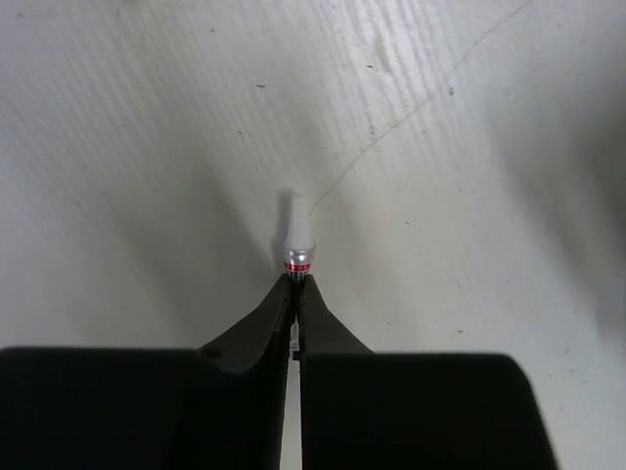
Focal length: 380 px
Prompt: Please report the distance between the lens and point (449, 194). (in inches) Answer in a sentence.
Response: The distance from the camera to point (449, 194) is 5.8 in.

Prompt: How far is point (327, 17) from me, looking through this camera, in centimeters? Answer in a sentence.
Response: In camera coordinates, point (327, 17) has a depth of 12.1 cm.

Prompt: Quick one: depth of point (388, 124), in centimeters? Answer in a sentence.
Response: From where the picture was taken, point (388, 124) is about 13.5 cm away.

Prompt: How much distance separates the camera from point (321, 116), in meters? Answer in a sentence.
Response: From the lens, point (321, 116) is about 0.132 m away.

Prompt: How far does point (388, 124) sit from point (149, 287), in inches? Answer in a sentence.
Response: Between point (149, 287) and point (388, 124), the distance is 4.3 in.

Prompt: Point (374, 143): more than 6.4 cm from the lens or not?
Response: Yep

